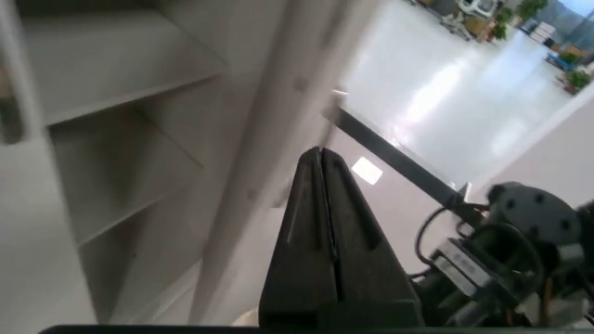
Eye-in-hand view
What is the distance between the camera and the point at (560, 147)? 1029 mm.
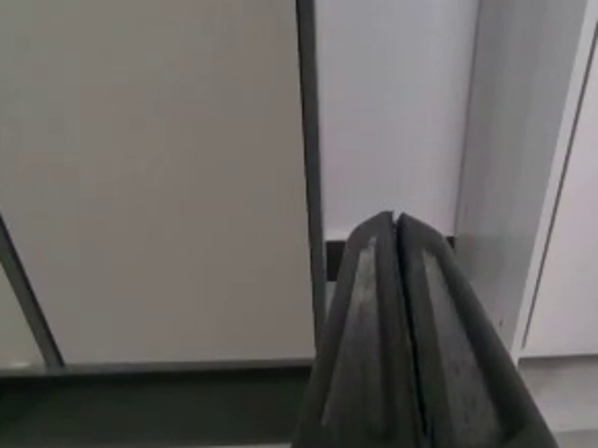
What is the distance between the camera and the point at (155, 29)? 421 mm.
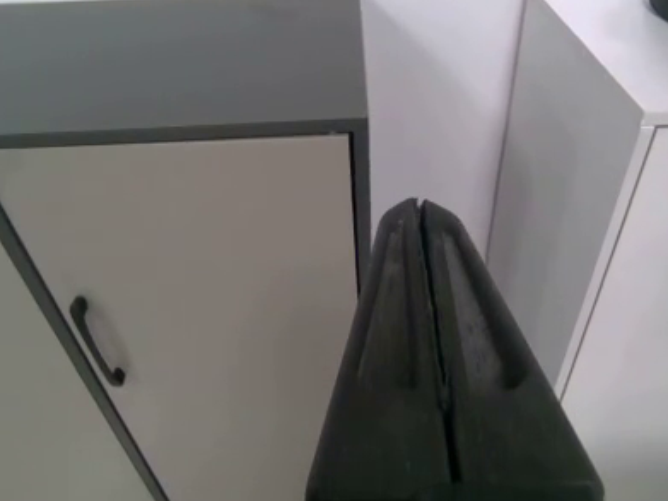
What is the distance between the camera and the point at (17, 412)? 533 mm.
